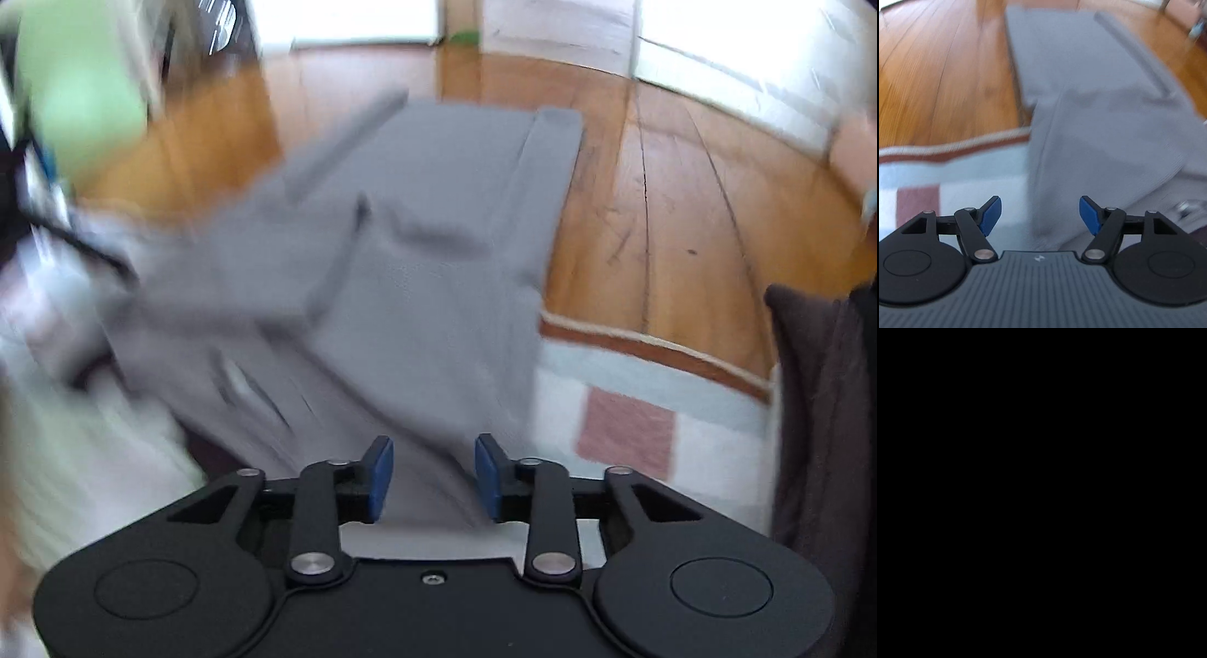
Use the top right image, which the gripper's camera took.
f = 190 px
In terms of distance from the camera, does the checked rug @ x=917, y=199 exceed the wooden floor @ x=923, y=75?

No.

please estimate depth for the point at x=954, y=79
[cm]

It's 30.0 cm away.

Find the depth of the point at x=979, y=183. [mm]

Around 223 mm.

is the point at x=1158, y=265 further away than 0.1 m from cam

No.

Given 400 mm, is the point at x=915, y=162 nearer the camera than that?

Yes.

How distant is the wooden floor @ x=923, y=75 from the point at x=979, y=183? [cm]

Around 27.6 cm, point to point.

